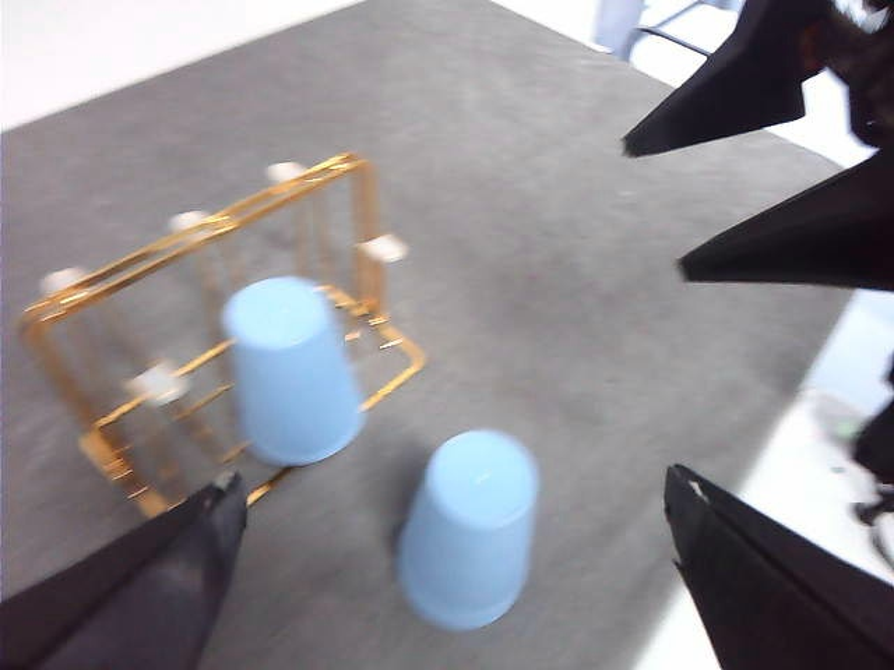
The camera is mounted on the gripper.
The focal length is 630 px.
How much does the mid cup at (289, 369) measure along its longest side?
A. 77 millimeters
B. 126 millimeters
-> B. 126 millimeters
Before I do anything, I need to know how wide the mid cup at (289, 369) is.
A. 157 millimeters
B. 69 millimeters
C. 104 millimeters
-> B. 69 millimeters
